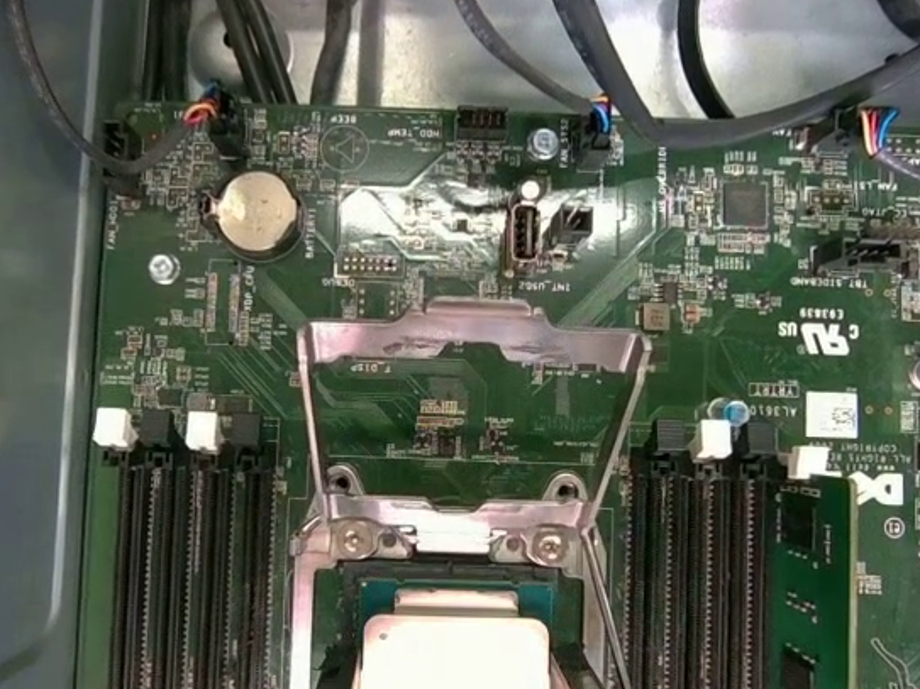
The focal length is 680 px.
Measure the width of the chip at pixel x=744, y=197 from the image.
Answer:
1.1 cm
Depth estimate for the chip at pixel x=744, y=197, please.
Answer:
17.0 cm
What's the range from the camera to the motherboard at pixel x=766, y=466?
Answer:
15.6 cm
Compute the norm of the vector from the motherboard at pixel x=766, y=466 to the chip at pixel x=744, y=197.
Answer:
6.8 cm
